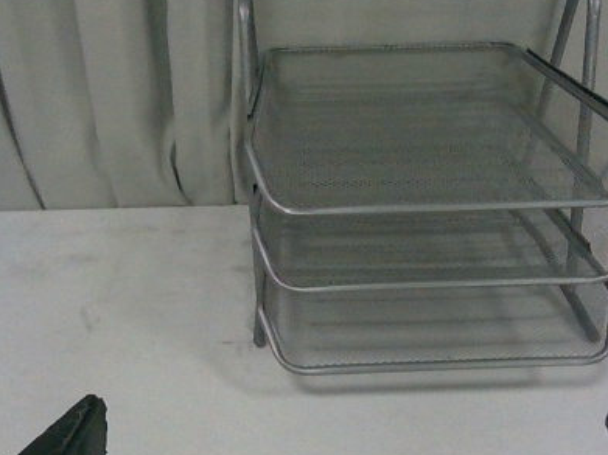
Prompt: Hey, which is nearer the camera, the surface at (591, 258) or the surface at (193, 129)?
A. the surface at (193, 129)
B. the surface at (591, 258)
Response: B. the surface at (591, 258)

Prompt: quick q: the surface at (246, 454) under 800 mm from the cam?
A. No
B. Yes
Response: B. Yes

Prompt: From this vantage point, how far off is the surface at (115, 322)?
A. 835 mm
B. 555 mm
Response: B. 555 mm

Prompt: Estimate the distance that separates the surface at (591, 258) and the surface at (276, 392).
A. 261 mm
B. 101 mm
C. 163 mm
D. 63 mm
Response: A. 261 mm

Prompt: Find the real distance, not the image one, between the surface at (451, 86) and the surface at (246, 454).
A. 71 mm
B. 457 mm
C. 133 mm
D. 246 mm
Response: B. 457 mm

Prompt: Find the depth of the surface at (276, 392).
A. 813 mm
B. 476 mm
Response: B. 476 mm

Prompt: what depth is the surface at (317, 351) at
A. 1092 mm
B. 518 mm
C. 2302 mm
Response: B. 518 mm

